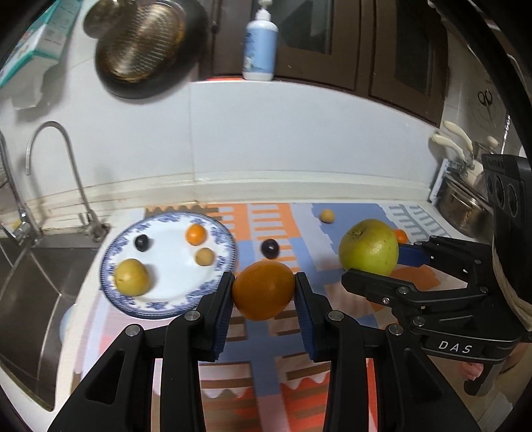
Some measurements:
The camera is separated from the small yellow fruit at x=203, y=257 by 271 millimeters.
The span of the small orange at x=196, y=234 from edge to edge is 32 millimeters.
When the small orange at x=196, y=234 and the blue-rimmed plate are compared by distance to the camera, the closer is the blue-rimmed plate.
